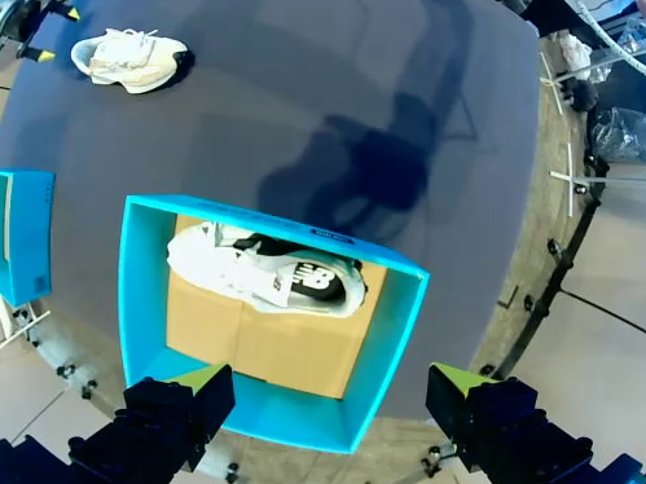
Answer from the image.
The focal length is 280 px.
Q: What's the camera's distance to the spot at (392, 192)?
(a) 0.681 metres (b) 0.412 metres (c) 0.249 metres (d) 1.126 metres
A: (b) 0.412 metres
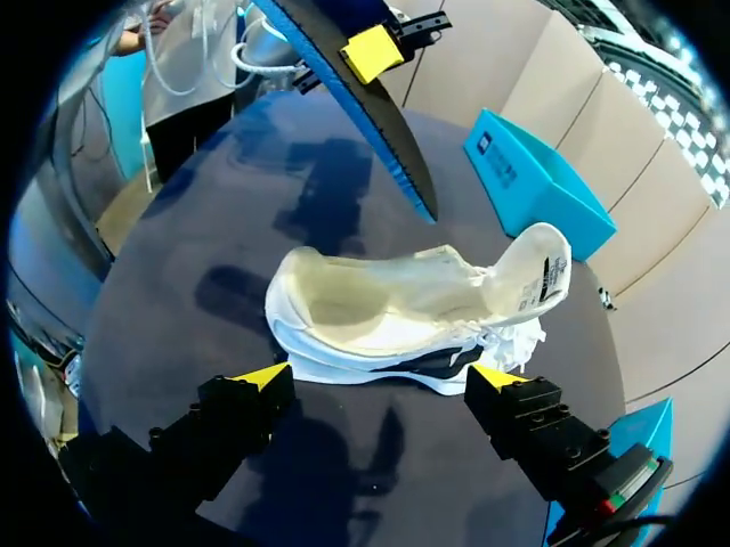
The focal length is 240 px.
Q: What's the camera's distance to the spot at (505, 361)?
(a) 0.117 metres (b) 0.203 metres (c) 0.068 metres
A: (b) 0.203 metres
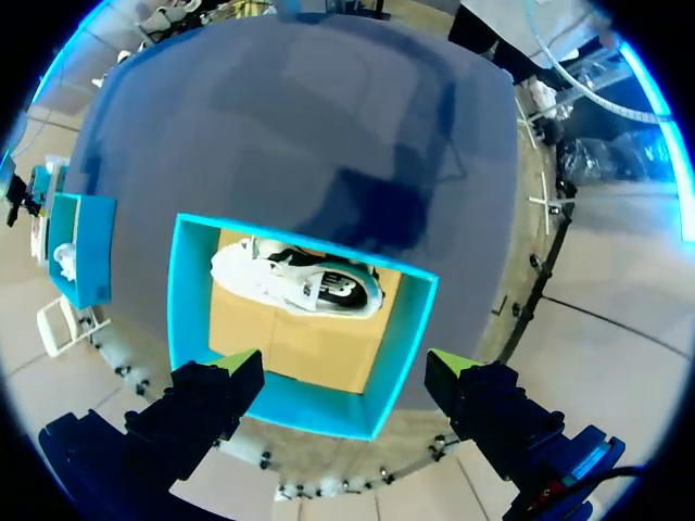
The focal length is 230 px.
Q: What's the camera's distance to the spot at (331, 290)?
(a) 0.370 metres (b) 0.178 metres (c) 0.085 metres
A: (a) 0.370 metres
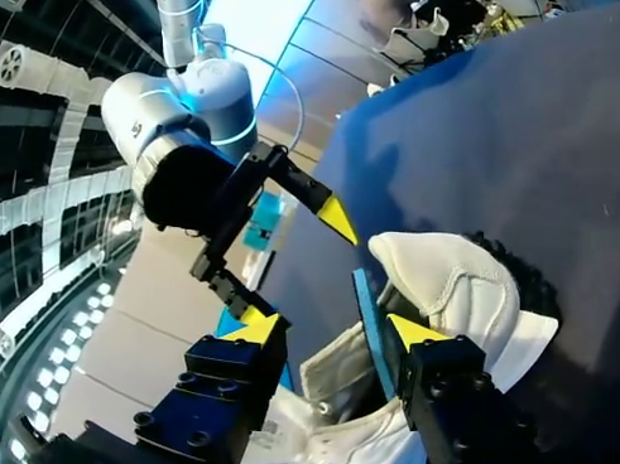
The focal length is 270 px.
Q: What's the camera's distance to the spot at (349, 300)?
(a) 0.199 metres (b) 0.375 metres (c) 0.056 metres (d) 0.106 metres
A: (b) 0.375 metres
